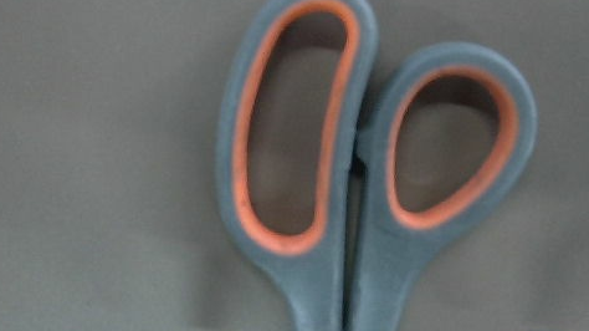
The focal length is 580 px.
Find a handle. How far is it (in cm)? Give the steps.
Position in the image: (305, 263)
Edge pixels: (217, 171), (345, 186)
Span in the image = √((345 − 217)² + (186 − 171)²) = 129 px
Actual span ≈ 3.5 cm
Distance = focal length × actual span / span in the image = 580 × 3.5 / 129 = 15.7 cm
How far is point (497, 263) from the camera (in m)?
0.161
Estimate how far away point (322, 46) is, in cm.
15.4
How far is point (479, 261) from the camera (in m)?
0.161
